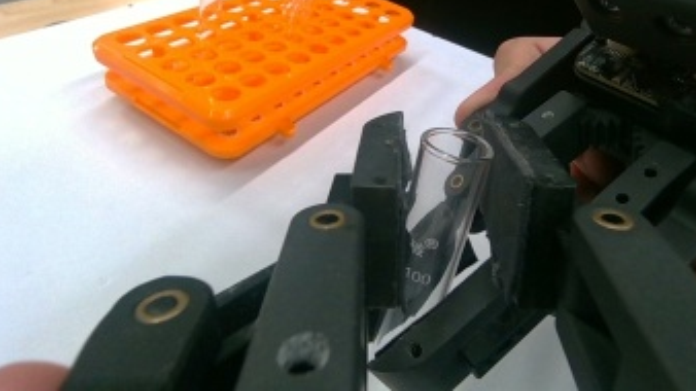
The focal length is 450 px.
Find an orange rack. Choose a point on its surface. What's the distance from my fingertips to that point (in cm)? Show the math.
Where the fingertips would meet: pixel (436, 151), depth ≈ 11.2 cm
Orange rack: pixel (229, 83), depth ≈ 28.2 cm
Ahead = object depth - fingertip depth = 28.2 - 11.2 = 17.0 cm
Right of the fingertips ≈ -11.6 cm
Down from the fingertips ≈ -4.0 cm
Total distance = √(ahead² + right² + down²) = √(17.0² + (-11.6)² + (-4.0)²) = 21.0 cm
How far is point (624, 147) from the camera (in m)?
0.13
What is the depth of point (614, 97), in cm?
12.5
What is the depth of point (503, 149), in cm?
8.8
